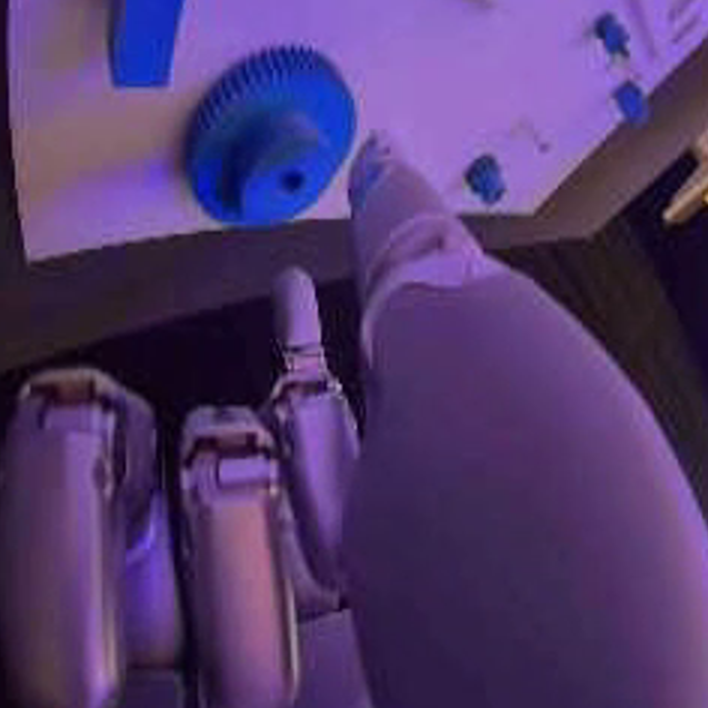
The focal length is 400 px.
Find the blue gear in the camera frame (x right, y down, z forward) and report its coordinates in centimetres.
(-3.9, -5.8, 11.2)

